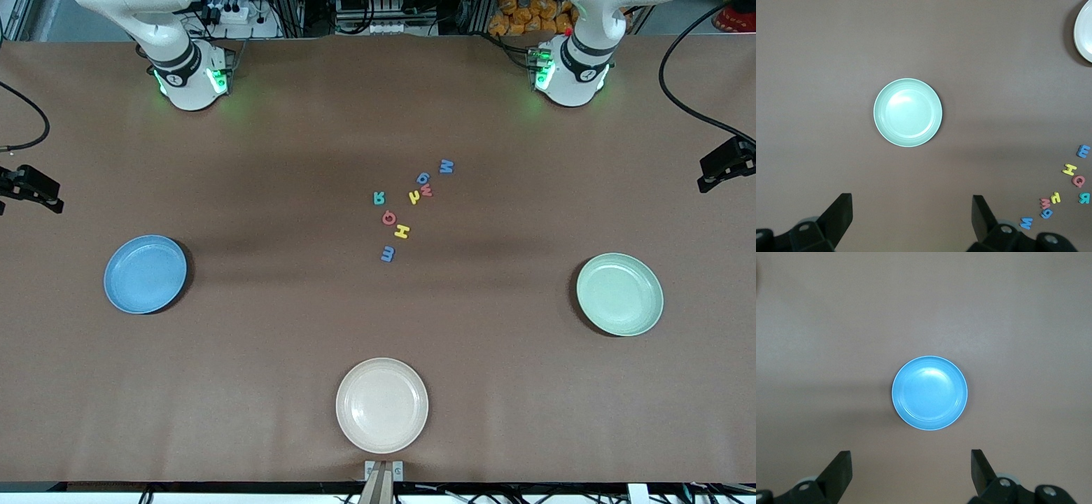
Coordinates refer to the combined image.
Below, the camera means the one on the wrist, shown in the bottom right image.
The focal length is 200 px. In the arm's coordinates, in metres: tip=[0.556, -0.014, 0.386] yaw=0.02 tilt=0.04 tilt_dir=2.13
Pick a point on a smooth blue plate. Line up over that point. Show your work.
Smooth blue plate: at (930, 393)
Where the gripper would land: (922, 389)
Error right in the image ≈ 0.021 m
Error up in the image ≈ -0.010 m
Image right, in the arm's axes = (cos(yaw), sin(yaw)) = (cos(0.02), sin(0.02)) = (1.000, 0.020)
Image up, in the arm's axes = (-sin(yaw), cos(yaw)) = (-0.020, 1.000)
Move = error right * image right + error up * image up = 0.021 * (1.000, 0.020) + (-0.010) * (-0.020, 1.000) = (0.021, -0.010) m
New position = tip + move = (0.556, -0.014) + (0.021, -0.010) = (0.577, -0.024) m
Distance to move = sqrt(0.021^2 + (-0.010)^2) = 0.023 m
Lined up already (within 0.02 m)? 0.023 >= 0.02, so no
